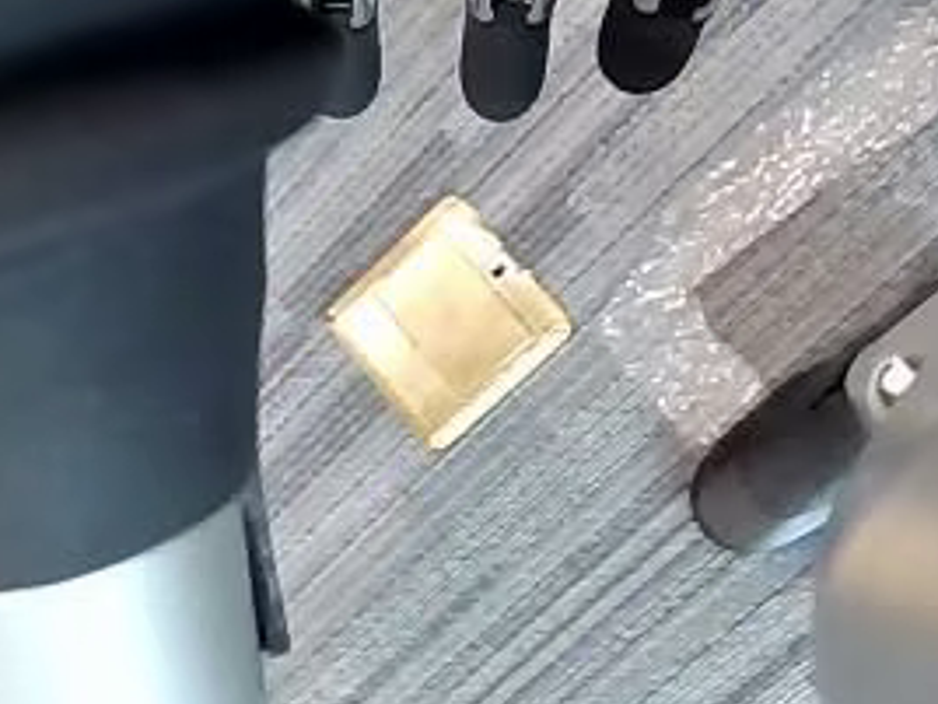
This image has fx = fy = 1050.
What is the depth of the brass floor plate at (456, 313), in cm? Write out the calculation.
True size ≈ 11.0 cm
Edge pixels: (375, 387), (516, 260)
Size in pixels = √((516 − 375)² + (387 − 260)²) = 190 px
Distance = focal length × true size / size in pixels = 1050 × 11.0 / 190 = 60.8 cm
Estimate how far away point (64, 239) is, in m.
0.05
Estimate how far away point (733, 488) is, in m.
0.56
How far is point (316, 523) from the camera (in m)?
0.64
